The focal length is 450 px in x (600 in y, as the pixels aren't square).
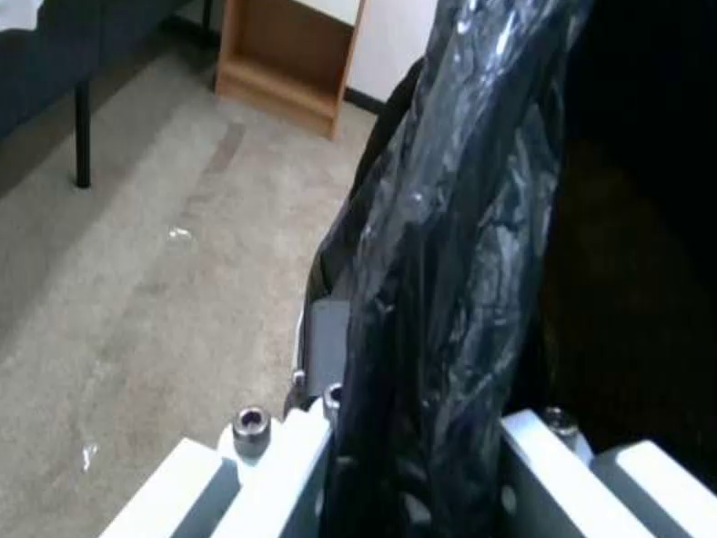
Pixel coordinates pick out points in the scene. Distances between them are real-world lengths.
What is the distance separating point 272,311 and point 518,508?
2.555ft

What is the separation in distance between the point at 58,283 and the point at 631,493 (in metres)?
0.807

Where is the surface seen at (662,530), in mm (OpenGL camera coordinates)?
(48, -31, -71)

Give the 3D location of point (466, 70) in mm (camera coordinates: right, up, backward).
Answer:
(17, 24, -73)

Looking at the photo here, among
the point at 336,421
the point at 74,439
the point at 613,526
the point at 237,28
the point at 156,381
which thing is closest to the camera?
the point at 613,526

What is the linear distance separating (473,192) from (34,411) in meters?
0.656

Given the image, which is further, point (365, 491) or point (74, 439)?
point (74, 439)

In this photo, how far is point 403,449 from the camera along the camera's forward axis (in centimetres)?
7.8

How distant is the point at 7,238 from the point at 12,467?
1.166ft

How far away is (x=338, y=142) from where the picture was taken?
149.8cm

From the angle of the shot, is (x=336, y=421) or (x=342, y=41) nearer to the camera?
(x=336, y=421)

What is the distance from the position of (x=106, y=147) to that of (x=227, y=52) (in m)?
0.538

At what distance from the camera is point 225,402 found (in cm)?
65.8

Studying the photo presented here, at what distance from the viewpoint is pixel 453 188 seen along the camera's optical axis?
0.070 metres

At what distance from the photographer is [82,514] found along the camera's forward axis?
484 mm

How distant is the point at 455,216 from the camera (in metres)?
0.071

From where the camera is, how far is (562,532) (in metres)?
0.069

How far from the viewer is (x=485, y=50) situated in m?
0.073

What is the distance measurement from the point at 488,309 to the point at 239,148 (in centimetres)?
122.5

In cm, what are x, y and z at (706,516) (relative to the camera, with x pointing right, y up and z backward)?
(5.3, -2.9, -7.0)

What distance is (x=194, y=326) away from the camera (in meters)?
0.737

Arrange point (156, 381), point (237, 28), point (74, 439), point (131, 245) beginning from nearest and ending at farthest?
point (74, 439), point (156, 381), point (131, 245), point (237, 28)

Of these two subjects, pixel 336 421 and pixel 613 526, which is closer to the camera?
pixel 613 526
